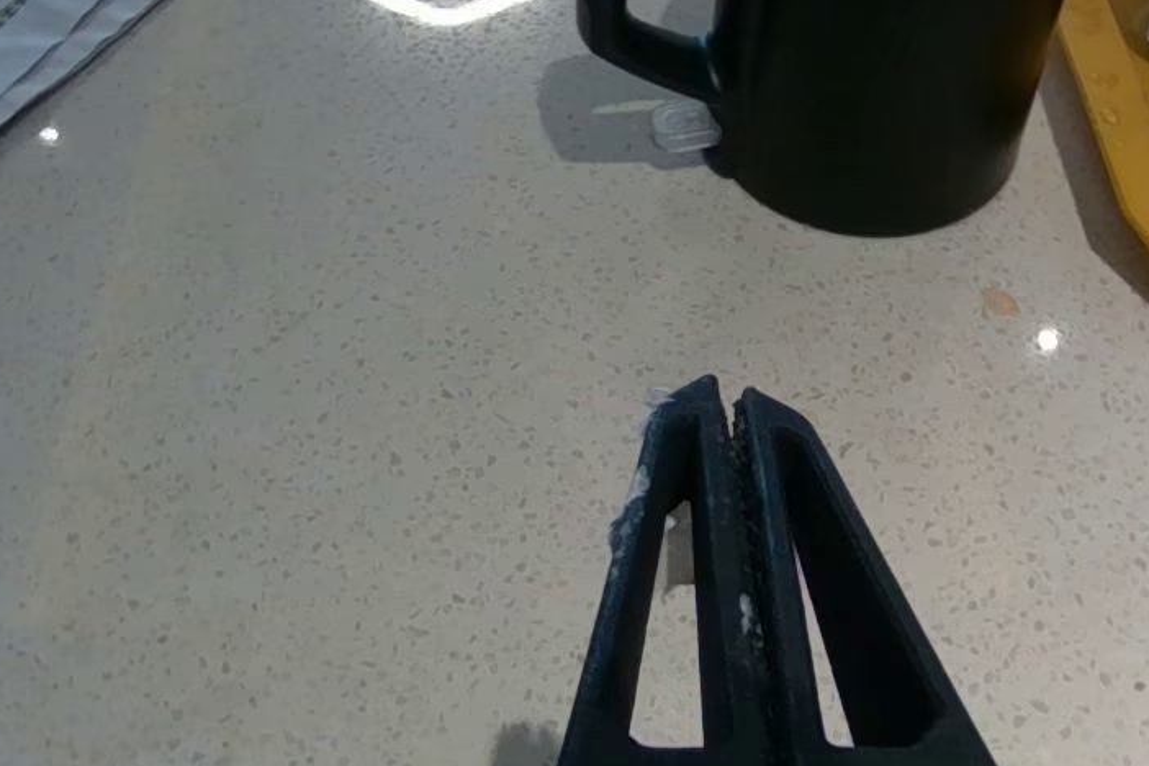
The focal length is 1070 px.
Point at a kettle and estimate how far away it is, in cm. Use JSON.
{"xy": [865, 66], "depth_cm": 37.0}
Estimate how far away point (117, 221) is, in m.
0.432
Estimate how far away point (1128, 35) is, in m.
0.483
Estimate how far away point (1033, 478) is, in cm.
37.0
